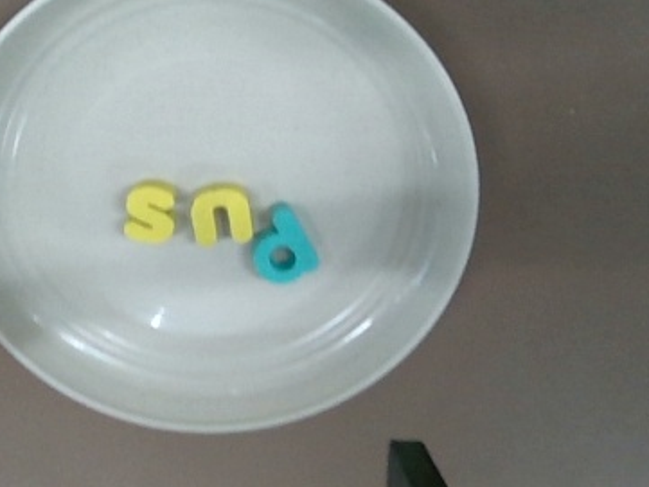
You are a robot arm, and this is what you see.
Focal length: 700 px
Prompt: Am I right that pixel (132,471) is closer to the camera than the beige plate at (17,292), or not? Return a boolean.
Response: false

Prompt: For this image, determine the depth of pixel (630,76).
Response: Somewhere near 27.6 centimeters.

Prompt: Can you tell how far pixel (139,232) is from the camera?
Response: 27.0 centimeters.

